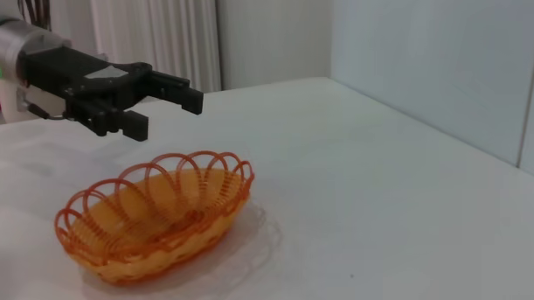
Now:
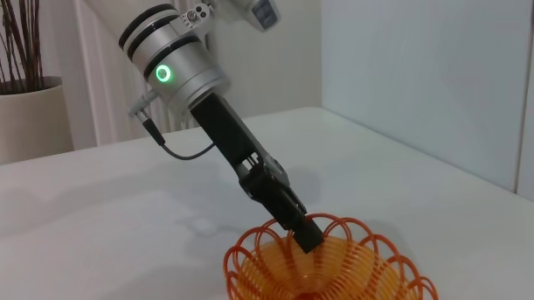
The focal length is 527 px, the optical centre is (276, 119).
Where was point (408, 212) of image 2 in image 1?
[410, 182]
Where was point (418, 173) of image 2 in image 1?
[422, 145]
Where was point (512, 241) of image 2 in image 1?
[511, 213]
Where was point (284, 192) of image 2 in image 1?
moved
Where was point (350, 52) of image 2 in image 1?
[360, 23]
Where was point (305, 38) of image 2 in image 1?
[315, 8]
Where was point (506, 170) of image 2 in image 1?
[510, 144]
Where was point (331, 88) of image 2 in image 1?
[339, 59]
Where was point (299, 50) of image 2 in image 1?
[308, 20]
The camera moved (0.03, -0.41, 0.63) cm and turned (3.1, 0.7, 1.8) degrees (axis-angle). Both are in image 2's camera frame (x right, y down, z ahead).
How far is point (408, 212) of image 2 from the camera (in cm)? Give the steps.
Same point in image 1: (410, 182)
Lens distortion: small
Without the rotation = (410, 182) rotated by (-3.1, -0.7, -1.8) degrees = (407, 207)
Shift in y = 207 - 212 = -5 px, too small to triangulate
Depth: about 51.8 cm
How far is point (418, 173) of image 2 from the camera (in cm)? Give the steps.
Same point in image 1: (422, 145)
Lens distortion: small
Without the rotation = (422, 145) rotated by (-3.1, -0.7, -1.8) degrees = (417, 169)
Shift in y = 169 - 173 = -4 px, too small to triangulate
Depth: about 60.4 cm
